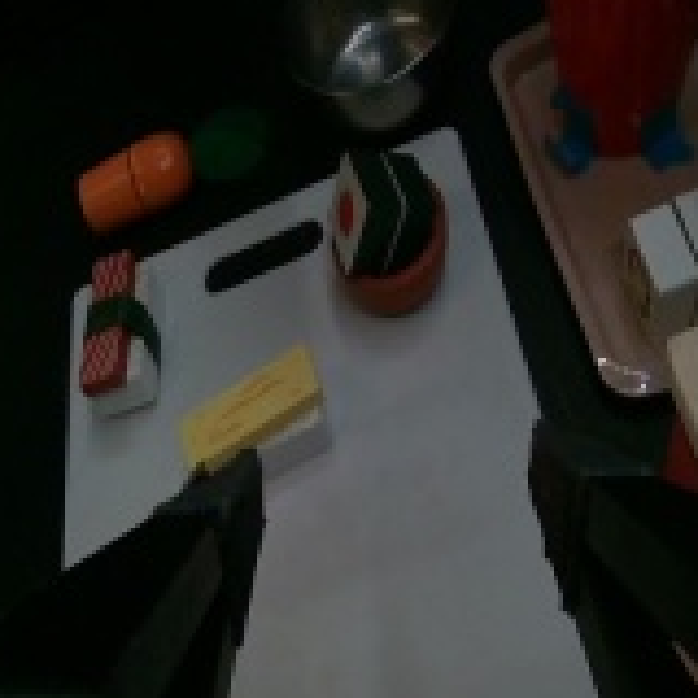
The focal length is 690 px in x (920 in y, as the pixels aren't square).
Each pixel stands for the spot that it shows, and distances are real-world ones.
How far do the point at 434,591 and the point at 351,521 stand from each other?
0.051 m

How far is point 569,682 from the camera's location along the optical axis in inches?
11.03

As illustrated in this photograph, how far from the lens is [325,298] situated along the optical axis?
409mm

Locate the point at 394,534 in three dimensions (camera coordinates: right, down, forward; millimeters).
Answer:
(23, 68, 332)

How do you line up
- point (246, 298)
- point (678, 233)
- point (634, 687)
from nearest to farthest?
point (634, 687)
point (678, 233)
point (246, 298)

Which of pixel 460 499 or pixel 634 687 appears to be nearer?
pixel 634 687

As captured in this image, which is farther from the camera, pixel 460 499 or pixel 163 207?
pixel 163 207

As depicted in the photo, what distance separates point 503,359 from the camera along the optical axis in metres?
0.358

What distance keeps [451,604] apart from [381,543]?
0.137 ft

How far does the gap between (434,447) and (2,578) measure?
0.253 meters

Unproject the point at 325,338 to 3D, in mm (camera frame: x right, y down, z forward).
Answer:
(-14, -4, 397)

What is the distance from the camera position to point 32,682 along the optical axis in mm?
73

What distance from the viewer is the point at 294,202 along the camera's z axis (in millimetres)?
450

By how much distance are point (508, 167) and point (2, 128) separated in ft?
1.452

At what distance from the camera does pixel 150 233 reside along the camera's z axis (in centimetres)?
47.6

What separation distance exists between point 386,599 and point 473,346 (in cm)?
11.3

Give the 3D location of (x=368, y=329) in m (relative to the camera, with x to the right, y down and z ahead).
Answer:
(0.011, -0.008, 0.391)

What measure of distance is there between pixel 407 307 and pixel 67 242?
0.274m

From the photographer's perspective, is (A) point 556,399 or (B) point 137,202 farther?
(B) point 137,202

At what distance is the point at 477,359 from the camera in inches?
14.27

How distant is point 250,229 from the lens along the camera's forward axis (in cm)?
45.1

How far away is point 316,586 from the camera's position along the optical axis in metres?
0.331

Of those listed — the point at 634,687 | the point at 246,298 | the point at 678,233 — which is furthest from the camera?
the point at 246,298
